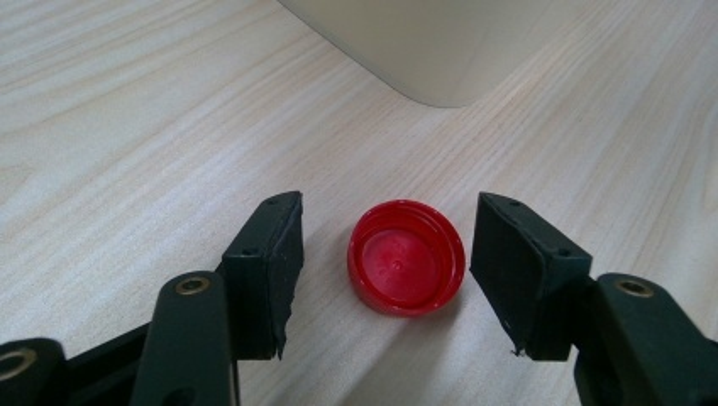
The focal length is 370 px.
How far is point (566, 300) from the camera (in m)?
0.069
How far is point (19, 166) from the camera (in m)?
0.108
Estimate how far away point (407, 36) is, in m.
0.123
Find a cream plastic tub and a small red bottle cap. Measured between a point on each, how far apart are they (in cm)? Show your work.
Cream plastic tub: at (442, 46), depth ~ 11.9 cm
Small red bottle cap: at (405, 256), depth ~ 10.9 cm
Gap in the image plane ~ 6.8 cm
Depth gap = 11.9 - 10.9 = 1.0 cm
Total distance = sqrt(gap in the image plane**2 + depth gap**2) = sqrt(6.8**2 + 1.0**2) = 6.9 cm
